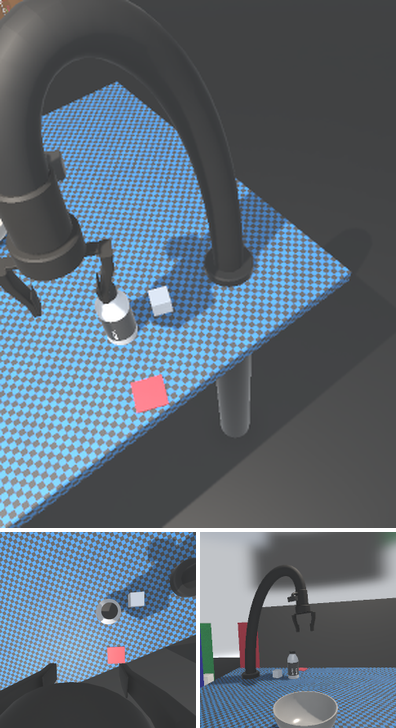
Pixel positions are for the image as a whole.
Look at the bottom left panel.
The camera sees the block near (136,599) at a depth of 31.8 cm.
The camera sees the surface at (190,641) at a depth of 118.3 cm.
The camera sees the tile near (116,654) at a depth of 36.5 cm.
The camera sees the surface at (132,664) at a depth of 114.6 cm.
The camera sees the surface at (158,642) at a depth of 36.0 cm.
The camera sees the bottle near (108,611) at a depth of 23.0 cm.
